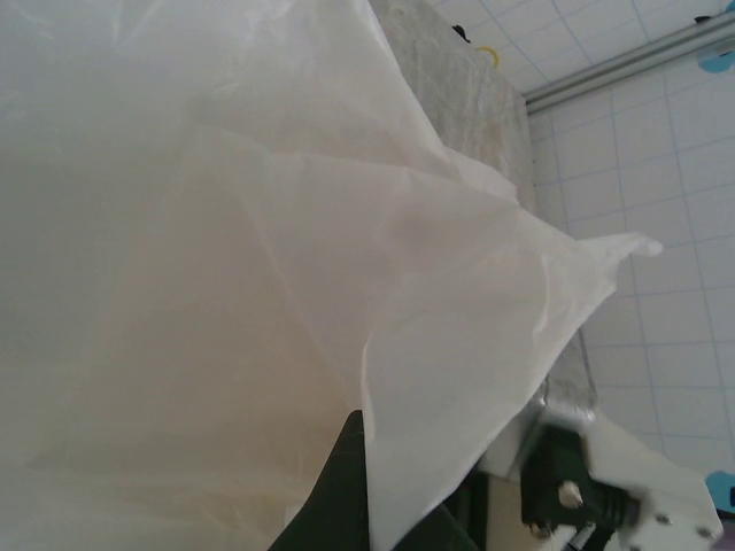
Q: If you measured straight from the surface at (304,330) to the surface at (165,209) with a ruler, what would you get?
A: about 0.10 m
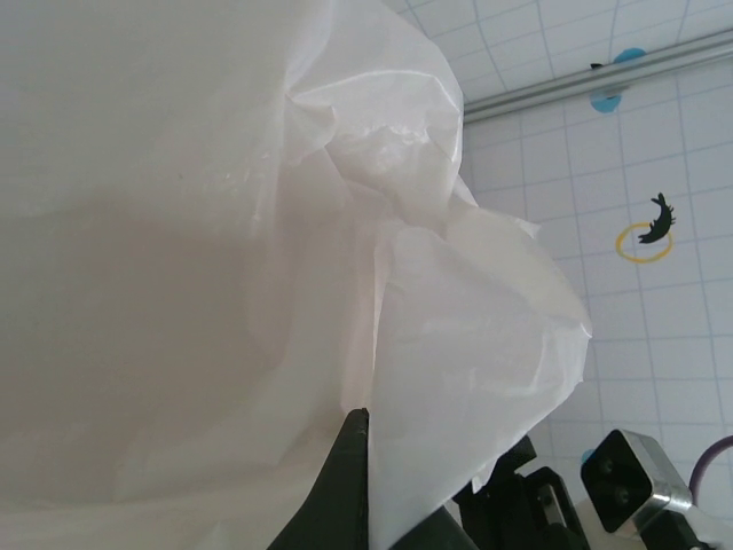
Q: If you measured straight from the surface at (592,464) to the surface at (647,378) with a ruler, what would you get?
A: about 0.57 m
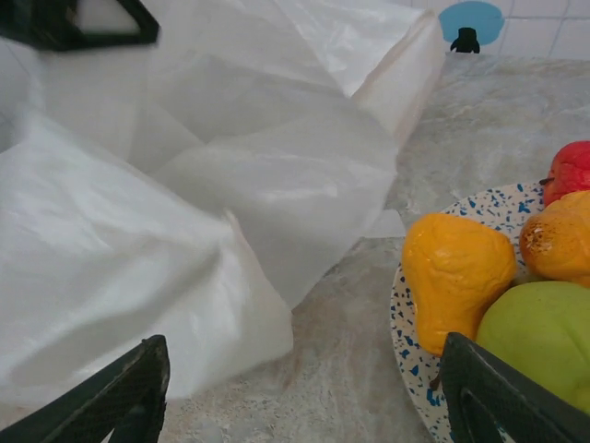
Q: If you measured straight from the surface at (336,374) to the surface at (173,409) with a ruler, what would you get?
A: about 0.11 m
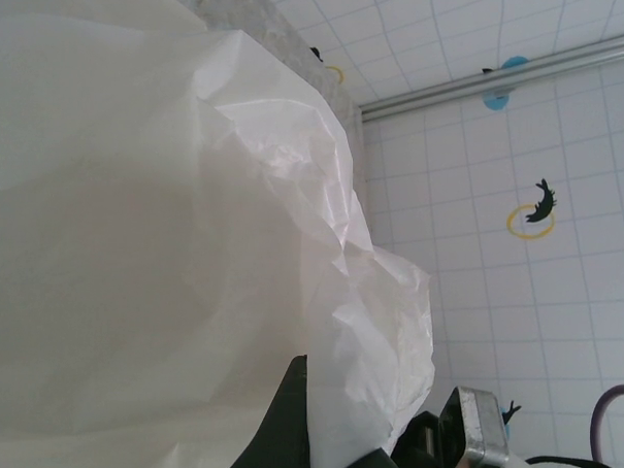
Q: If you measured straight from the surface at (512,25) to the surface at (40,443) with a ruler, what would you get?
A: about 0.80 m
